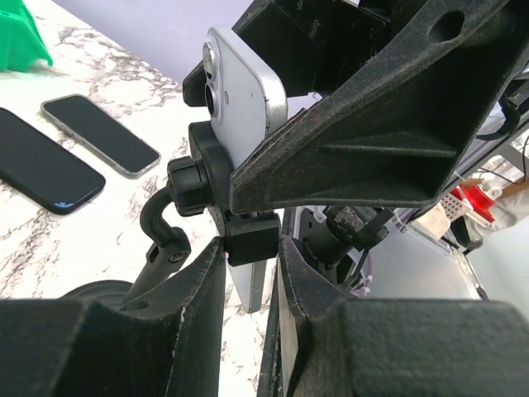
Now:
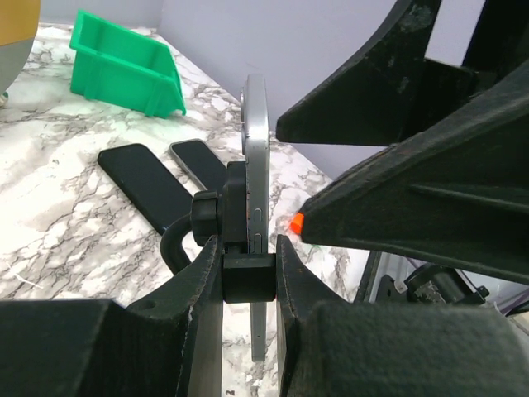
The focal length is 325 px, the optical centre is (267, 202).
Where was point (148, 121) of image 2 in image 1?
[2, 76]
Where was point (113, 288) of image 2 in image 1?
[5, 285]
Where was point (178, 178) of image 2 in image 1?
[62, 143]
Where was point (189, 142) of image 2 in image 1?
[67, 99]
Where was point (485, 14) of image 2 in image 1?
moved
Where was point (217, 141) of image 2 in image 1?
[103, 95]
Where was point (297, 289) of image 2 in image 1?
on the gripper
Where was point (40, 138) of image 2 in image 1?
out of view
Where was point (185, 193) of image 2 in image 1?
[75, 159]
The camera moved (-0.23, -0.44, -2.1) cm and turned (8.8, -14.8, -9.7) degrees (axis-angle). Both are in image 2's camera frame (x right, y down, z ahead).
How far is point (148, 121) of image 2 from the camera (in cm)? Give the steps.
In image 1: (2, 76)
Lens distortion: small
With the camera's turn undone = (2, 76) rotated by (-8.8, 14.8, 9.7) degrees = (143, 116)
Disparity in x = 143 - 148 = -5 px, too small to triangulate
Depth by eye: about 53.2 cm
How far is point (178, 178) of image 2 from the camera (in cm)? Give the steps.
In image 1: (62, 143)
Lens distortion: small
With the camera's turn undone = (62, 143) rotated by (-8.8, 14.8, 9.7) degrees = (174, 175)
Disparity in x = 174 - 178 = -4 px, too small to triangulate
Depth by eye: about 47.9 cm
